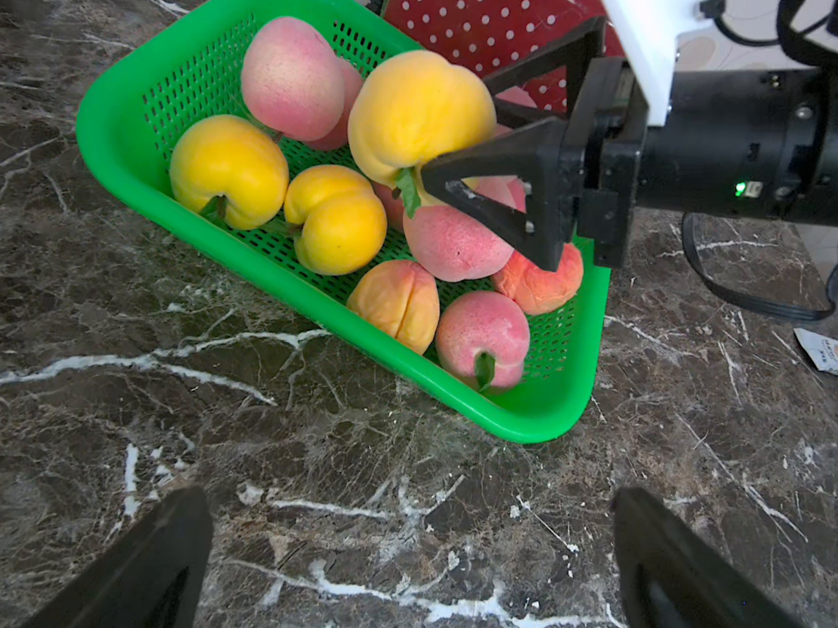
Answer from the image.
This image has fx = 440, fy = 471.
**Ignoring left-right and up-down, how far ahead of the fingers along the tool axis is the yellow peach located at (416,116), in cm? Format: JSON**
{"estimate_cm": 16.5}

